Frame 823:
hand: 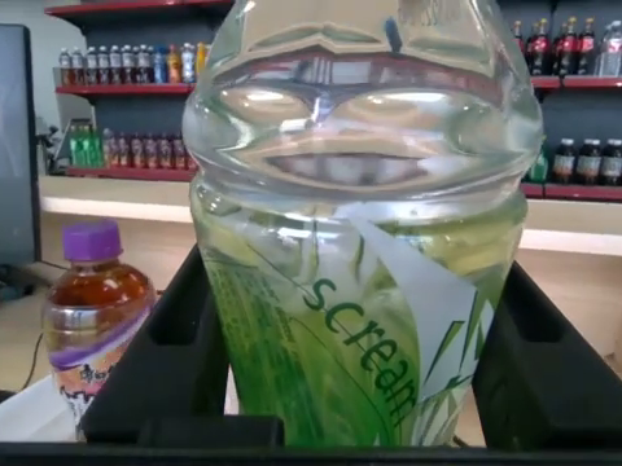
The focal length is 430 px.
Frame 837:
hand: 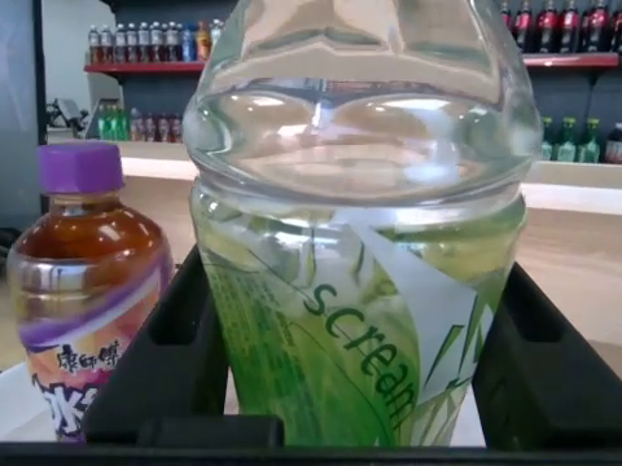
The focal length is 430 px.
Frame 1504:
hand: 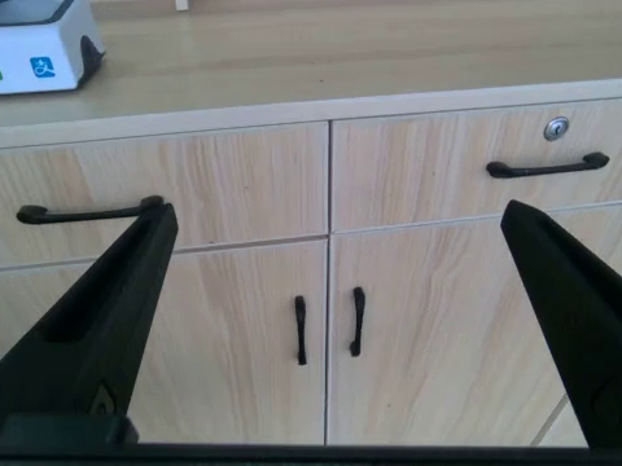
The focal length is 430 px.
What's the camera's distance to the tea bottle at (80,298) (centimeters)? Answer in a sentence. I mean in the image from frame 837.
The depth at the tea bottle at (80,298) is 15.9cm.

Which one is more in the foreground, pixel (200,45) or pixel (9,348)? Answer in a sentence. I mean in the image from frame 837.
Pixel (200,45) and pixel (9,348) differ in depth, and the closer of them is pixel (9,348).

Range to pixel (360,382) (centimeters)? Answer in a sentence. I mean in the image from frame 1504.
The camera is separated from pixel (360,382) by 70.1cm.

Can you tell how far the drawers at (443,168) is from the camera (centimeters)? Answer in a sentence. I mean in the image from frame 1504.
The camera is separated from the drawers at (443,168) by 44.3cm.

